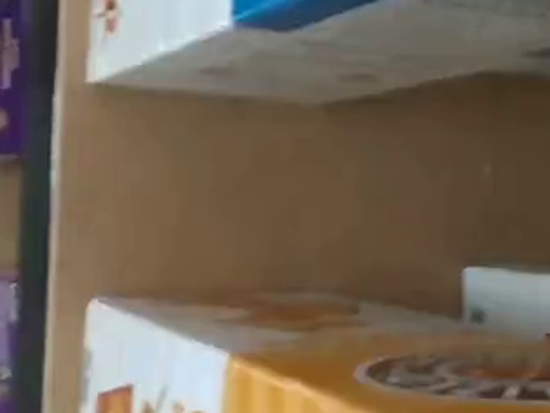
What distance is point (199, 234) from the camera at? 13.3 inches.
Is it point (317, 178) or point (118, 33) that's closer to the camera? Point (118, 33).
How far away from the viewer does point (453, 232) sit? 14.6 inches.
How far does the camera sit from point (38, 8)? 14.3 inches.
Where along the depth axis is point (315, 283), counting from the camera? 13.9 inches.
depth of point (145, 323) 10.2 inches.
